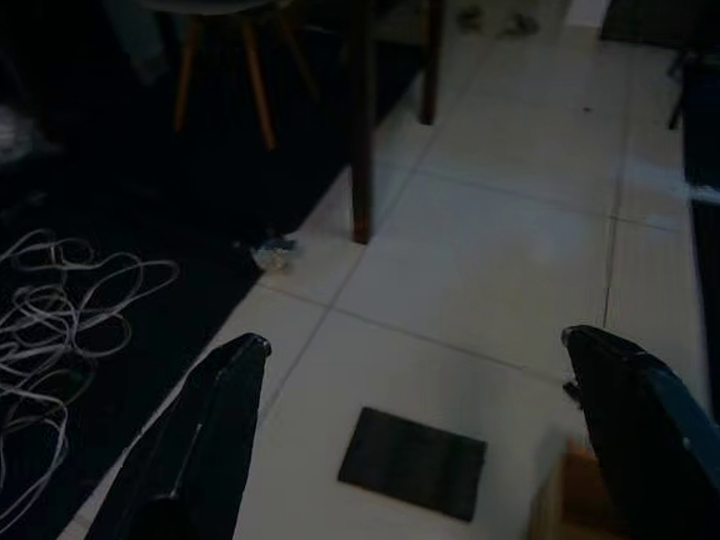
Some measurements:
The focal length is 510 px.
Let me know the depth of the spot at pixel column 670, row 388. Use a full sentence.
The camera is separated from the spot at pixel column 670, row 388 by 0.080m.
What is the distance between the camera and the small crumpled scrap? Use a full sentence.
The small crumpled scrap has a depth from the camera of 1.129m.
